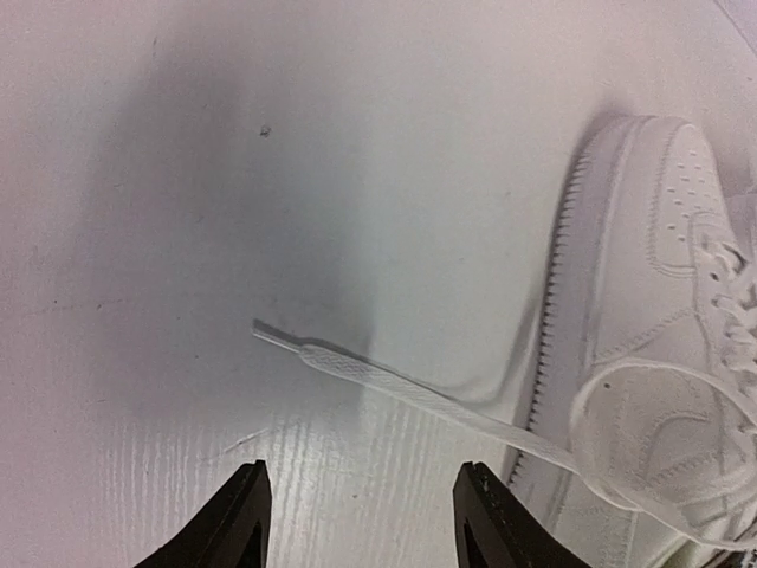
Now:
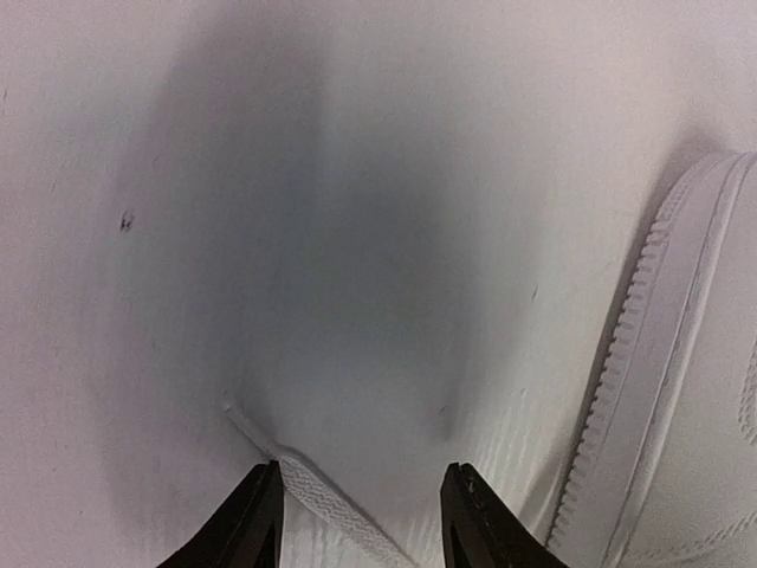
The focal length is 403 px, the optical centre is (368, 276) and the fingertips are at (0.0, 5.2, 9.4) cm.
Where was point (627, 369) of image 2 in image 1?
[571, 239]
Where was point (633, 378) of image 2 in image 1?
[575, 244]
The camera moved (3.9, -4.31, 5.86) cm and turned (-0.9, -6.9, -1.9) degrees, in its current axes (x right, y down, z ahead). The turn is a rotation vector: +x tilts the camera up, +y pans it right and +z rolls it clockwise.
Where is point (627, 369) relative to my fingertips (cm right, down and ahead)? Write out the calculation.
Same point in image 1: (571, 239)
Lens distortion: too large to triangulate
Depth by eye: about 10.0 cm
Right of the camera: about 7.7 cm
Down from the camera: about 2.7 cm
From the fingertips = (right, down, depth) - fingertips = (7.7, 2.7, 10.0) - (0.0, 5.2, 9.4) = (7.7, -2.5, 0.6) cm
Would closing now pinch that exact spot? no
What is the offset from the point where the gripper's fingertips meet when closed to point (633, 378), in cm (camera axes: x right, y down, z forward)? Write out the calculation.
Same point in image 1: (575, 244)
Lens distortion: too large to triangulate
Depth by eye: about 9.8 cm
Right of the camera: about 7.7 cm
Down from the camera: about 2.9 cm
From the fingertips = (right, down, depth) - fingertips = (7.7, 2.9, 9.8) - (0.0, 5.2, 9.4) = (7.7, -2.3, 0.4) cm
Would closing now pinch that exact spot? no
